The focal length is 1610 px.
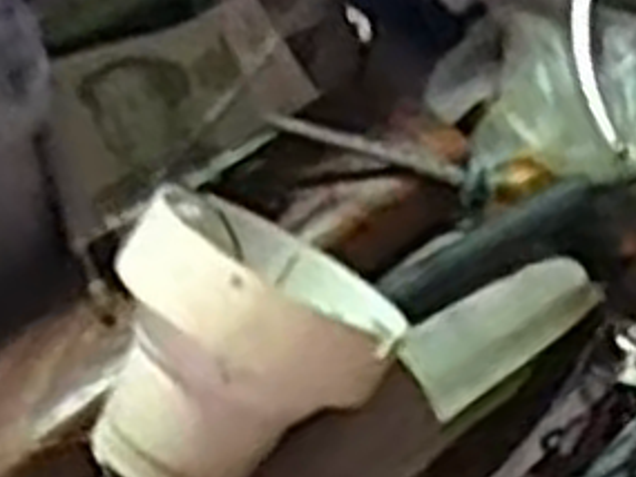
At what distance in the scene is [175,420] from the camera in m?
0.35

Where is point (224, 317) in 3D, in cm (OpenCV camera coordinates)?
(-1.8, 1.6, 33.3)

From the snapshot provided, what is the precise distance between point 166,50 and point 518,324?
0.467ft

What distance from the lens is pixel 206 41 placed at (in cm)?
47.6

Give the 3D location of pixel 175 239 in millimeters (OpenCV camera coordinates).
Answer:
(-29, 0, 343)

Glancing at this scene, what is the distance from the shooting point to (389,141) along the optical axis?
0.42 m

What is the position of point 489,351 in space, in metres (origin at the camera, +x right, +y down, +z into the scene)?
(0.042, 0.028, 0.394)

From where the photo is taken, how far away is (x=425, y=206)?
42.1 centimetres

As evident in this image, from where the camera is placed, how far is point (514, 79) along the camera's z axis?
1.453 feet

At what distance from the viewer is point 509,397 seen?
39.7 cm

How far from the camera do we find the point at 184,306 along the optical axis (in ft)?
1.10

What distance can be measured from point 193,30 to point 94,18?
29 millimetres

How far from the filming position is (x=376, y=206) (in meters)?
0.41

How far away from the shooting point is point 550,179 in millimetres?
412
